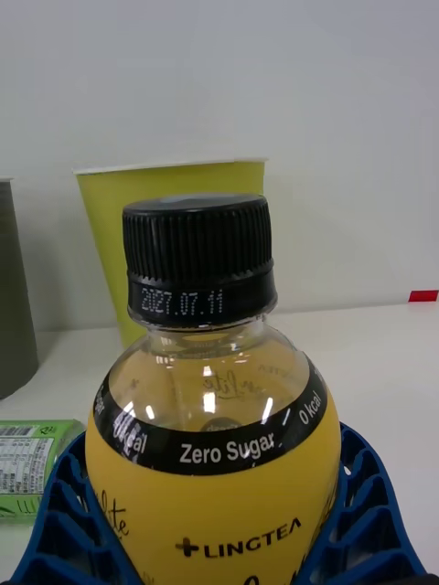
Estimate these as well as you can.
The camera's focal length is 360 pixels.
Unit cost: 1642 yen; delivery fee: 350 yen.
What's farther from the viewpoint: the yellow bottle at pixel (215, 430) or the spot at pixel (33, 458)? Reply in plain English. The farther one is the spot at pixel (33, 458).
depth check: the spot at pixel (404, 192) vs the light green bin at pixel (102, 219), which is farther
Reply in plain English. The spot at pixel (404, 192) is the farther one.
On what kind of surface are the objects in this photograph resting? The objects are resting on a plain white surface in front of a white wall.
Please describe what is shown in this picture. A yellow-labelled bottle with a black cap stands near blue gripper fingers, with a yellow-green container behind it, and a dark gray container and a green labelled item to the left, all on a white surface.
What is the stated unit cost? 1642 yen
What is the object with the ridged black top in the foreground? It is a plastic beverage bottle with a yellow and black label.
